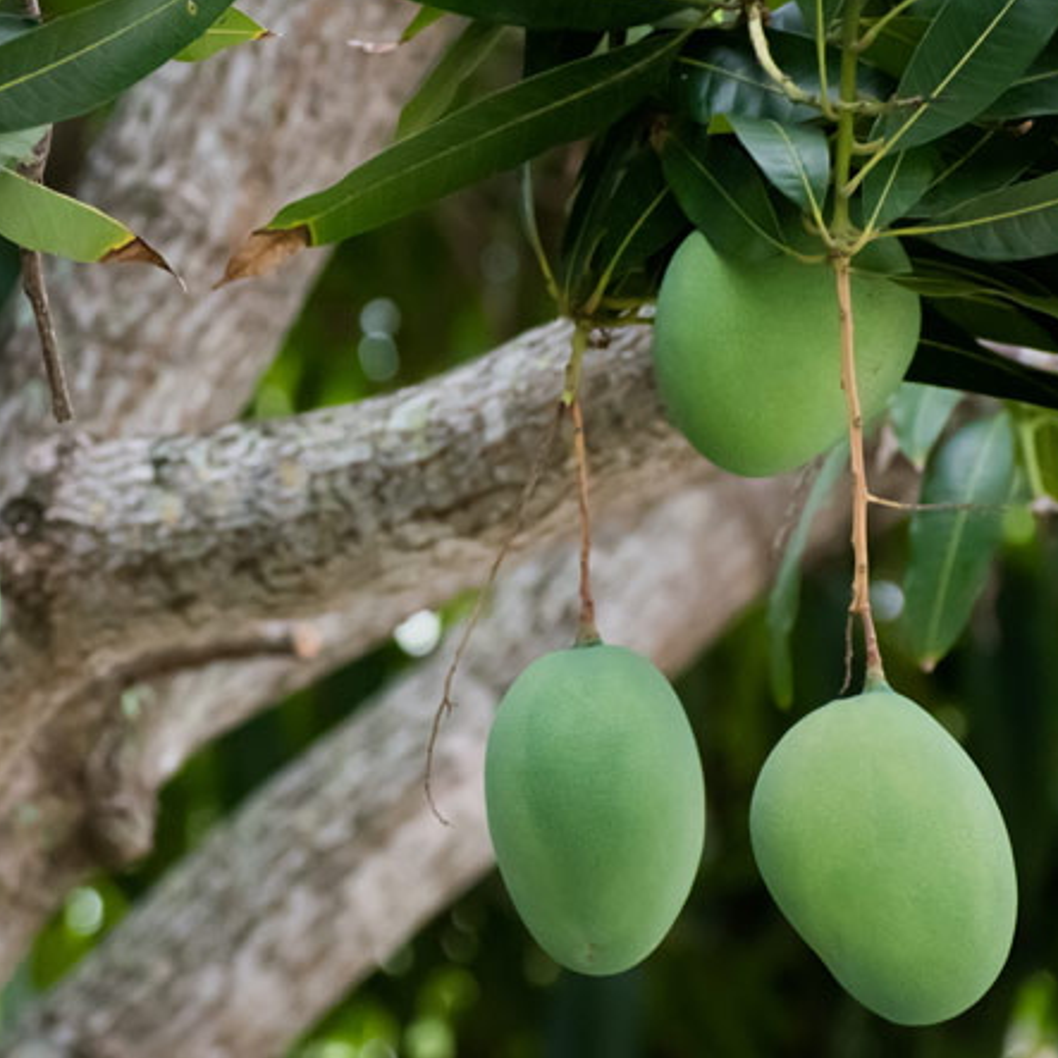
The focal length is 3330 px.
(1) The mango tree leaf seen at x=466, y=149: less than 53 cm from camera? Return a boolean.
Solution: false
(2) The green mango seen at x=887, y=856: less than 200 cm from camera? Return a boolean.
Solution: true
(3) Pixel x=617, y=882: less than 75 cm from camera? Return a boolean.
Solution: false
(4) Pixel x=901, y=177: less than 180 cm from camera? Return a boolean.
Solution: true
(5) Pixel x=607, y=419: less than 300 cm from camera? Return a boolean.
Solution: true
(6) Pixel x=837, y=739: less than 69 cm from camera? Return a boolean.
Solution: false
